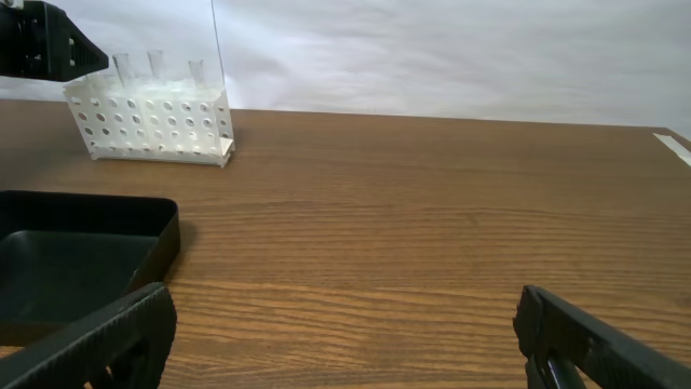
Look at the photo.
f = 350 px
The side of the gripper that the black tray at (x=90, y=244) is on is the left.
